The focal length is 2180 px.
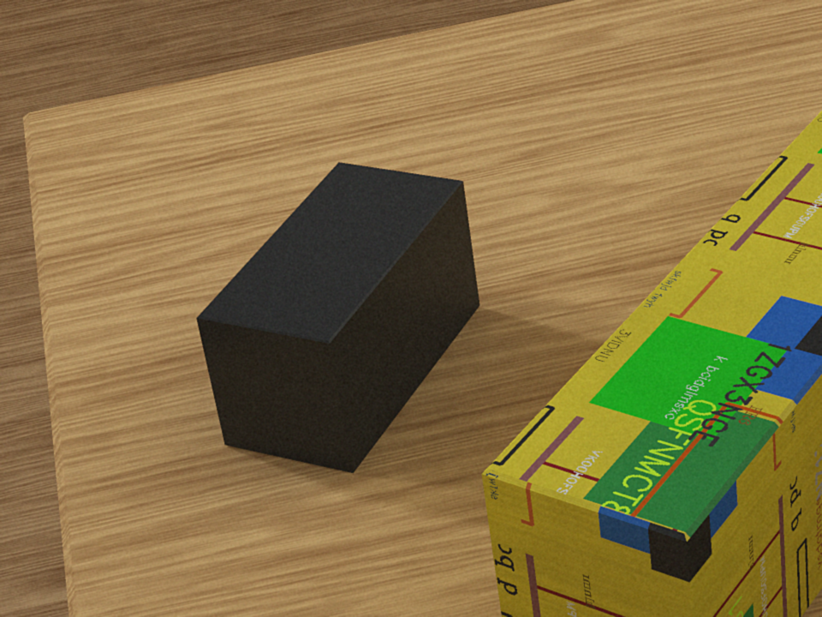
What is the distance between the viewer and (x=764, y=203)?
0.41m

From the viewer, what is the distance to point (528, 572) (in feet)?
1.19

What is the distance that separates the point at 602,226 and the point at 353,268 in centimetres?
8.4

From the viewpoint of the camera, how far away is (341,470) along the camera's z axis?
438 mm

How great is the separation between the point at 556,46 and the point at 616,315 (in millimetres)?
125

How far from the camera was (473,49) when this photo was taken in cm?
57.8

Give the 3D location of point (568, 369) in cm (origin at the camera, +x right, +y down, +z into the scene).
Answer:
(3.3, 1.3, 45.7)

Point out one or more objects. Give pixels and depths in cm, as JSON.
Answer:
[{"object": "block", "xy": [341, 315], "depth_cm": 42.5}]

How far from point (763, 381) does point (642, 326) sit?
27 mm

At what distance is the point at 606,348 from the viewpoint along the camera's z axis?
0.38 metres

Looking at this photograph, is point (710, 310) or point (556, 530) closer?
point (556, 530)

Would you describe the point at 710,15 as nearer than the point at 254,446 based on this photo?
No

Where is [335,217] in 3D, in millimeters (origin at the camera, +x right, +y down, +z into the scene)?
(-16, -19, 455)

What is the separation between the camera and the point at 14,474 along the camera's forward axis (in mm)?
2019

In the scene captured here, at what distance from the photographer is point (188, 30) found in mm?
2722

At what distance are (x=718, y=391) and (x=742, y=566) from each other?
29 mm

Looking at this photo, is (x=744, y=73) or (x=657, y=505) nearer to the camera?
(x=657, y=505)

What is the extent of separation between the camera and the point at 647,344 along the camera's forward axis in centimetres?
37.8
